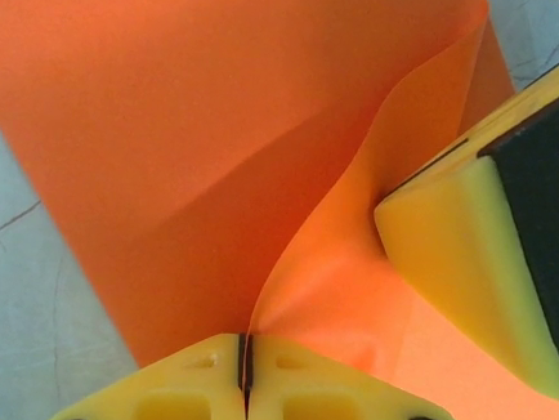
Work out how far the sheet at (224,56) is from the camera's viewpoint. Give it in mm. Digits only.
87
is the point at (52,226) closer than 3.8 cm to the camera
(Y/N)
N
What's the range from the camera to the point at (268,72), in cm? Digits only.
9.1
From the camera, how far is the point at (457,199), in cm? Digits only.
6.9
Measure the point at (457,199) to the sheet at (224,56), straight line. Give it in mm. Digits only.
46
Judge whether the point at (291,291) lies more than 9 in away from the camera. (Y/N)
N
